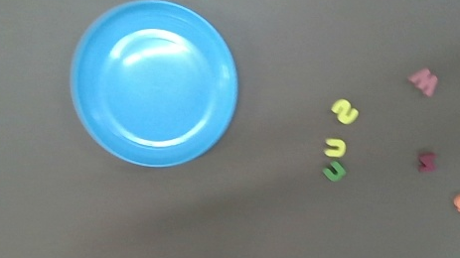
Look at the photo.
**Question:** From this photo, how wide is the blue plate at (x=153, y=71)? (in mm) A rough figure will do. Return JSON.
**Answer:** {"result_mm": 198}

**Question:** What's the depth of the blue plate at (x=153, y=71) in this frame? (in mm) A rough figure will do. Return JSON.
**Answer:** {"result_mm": 476}

